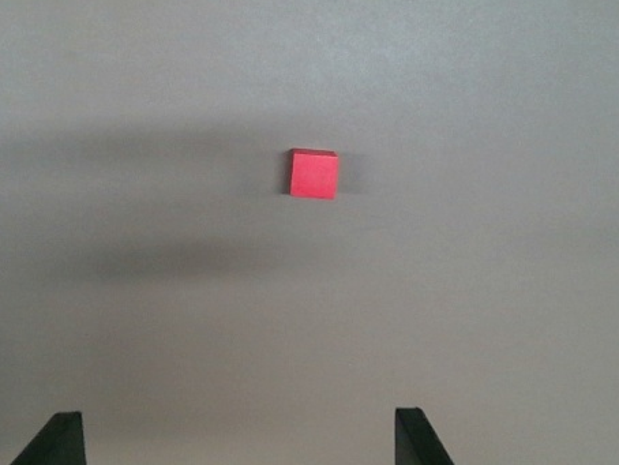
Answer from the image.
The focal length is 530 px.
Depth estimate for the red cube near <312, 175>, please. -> Approximately 42.1 cm
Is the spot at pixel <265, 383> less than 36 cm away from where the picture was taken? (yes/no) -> No
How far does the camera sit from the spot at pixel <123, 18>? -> Approximately 40.9 cm
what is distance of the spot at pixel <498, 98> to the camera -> Approximately 44.6 cm
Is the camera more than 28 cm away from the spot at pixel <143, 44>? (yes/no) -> Yes
